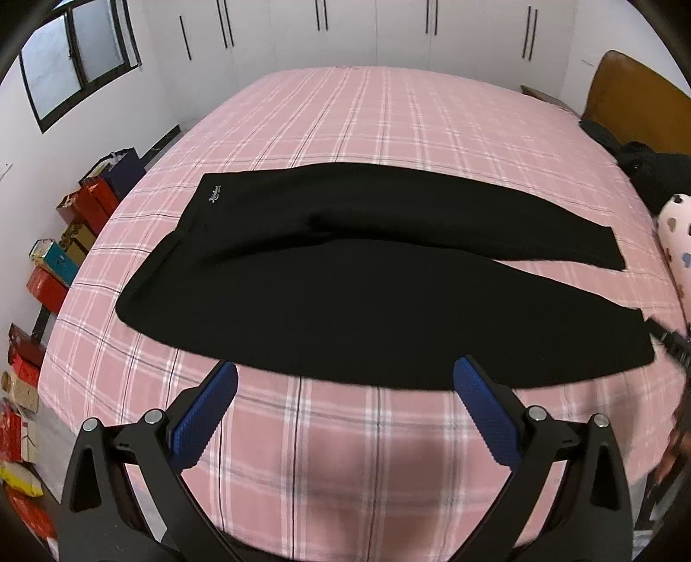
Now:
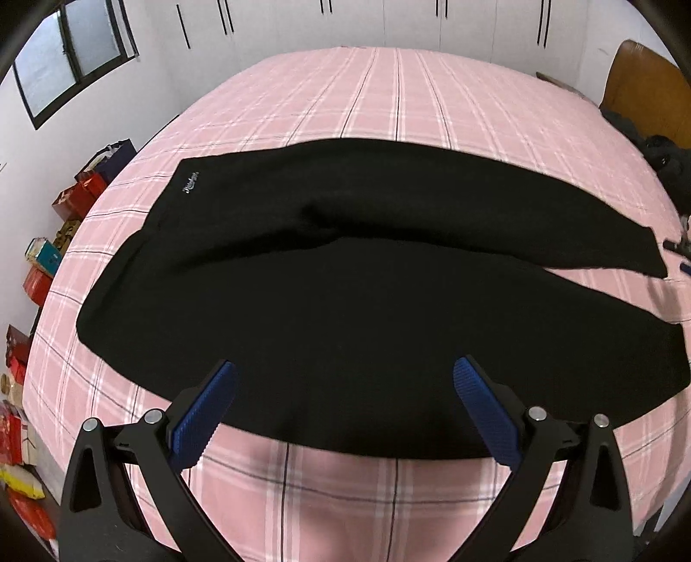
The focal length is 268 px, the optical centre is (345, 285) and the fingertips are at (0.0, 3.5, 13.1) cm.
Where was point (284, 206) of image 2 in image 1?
[294, 216]
